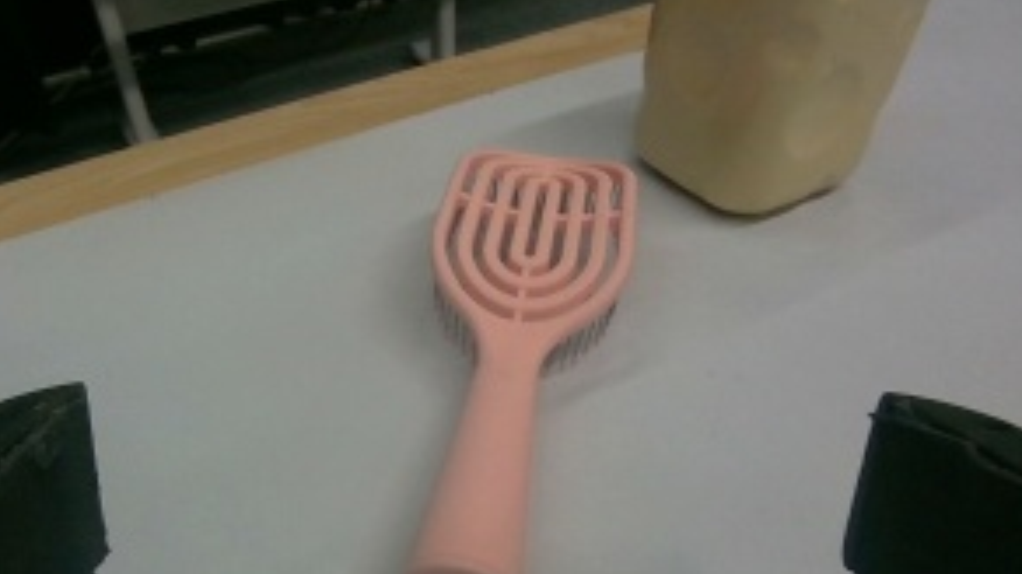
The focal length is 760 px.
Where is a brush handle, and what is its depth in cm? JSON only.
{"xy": [467, 572], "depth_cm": 18.2}
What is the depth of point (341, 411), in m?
0.268
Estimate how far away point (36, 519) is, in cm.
7.4
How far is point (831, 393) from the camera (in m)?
0.263
